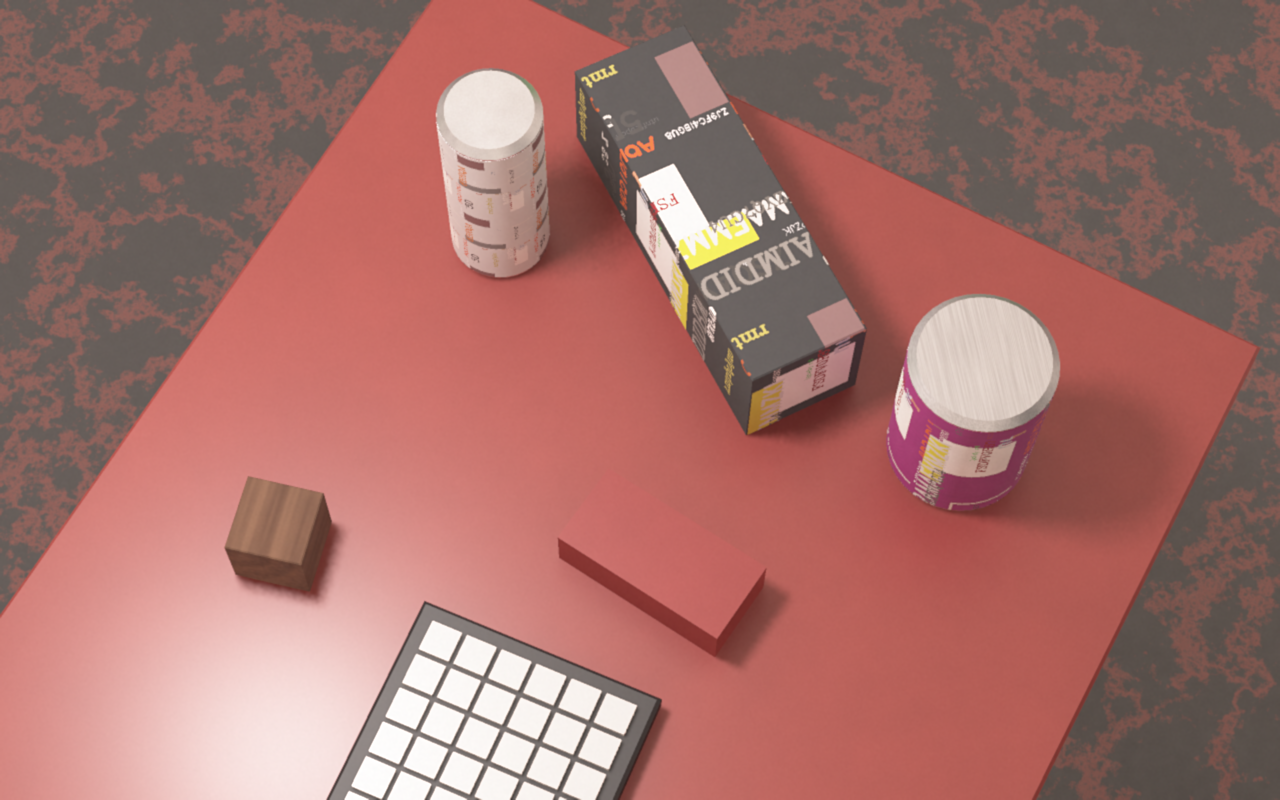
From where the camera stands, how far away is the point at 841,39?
2.320 meters

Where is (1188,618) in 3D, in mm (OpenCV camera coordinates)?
(469, 187, 2082)

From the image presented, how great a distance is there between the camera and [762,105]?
2289 millimetres

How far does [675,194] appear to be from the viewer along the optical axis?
1.258 m

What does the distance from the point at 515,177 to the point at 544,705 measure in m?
0.263

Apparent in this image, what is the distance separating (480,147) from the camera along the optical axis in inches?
47.03

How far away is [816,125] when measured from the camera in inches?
89.80

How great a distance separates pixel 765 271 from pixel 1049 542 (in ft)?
0.665

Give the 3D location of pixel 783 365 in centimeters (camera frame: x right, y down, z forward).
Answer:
(7.2, -1.7, 121.9)

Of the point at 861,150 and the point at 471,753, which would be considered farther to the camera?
the point at 861,150

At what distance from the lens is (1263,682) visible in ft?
6.756

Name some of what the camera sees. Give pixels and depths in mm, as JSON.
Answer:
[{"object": "box", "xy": [718, 230], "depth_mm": 1250}, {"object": "can", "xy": [494, 171], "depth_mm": 1207}]

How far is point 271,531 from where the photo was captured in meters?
1.211

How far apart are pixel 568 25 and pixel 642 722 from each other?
41.6cm

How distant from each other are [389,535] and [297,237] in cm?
18.3

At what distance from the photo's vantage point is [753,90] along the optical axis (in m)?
2.296

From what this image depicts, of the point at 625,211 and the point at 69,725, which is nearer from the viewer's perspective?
the point at 69,725

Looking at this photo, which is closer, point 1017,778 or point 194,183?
point 1017,778
